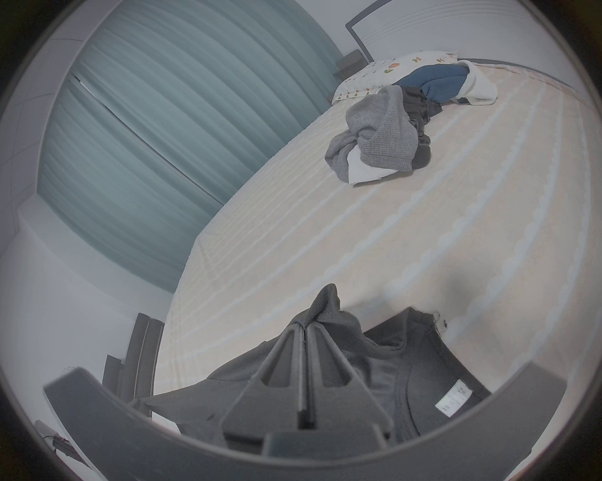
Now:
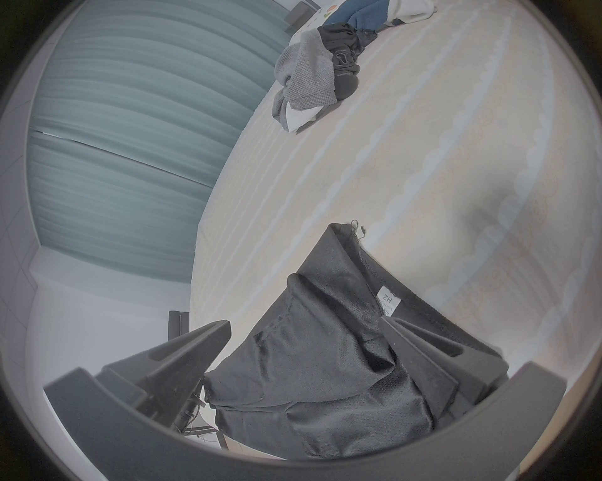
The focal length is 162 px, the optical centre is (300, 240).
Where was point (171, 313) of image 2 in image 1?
[140, 316]
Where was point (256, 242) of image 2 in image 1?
[287, 296]
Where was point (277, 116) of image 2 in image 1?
[329, 159]
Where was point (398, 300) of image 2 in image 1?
[470, 392]
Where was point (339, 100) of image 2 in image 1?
[412, 169]
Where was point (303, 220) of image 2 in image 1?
[368, 294]
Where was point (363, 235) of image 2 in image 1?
[444, 329]
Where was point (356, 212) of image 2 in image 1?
[437, 303]
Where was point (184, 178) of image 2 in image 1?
[198, 186]
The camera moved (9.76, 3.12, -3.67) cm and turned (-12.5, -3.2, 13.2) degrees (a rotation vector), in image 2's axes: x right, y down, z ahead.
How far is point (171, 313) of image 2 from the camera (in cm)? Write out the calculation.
Match in image 1: (140, 316)
Lens distortion: too large to triangulate
Depth ≈ 168.6 cm
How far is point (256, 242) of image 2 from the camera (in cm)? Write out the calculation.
Match in image 1: (287, 296)
Lens distortion: small
Corrected for the turn = (287, 296) rotated by (12.5, 3.2, -13.2) degrees = (305, 259)
Parallax in x = 305 - 256 = 49 px
Pixels from centre = 305 - 300 = 5 px
Depth = (focal length * move right - pixels from centre * move ahead) / parallax = (162 * 9.76 - 5 * (-3.67)) / 49 = (1581.12 - (-18.35)) / 49 = 1599.47 / 49 = 32.6 cm
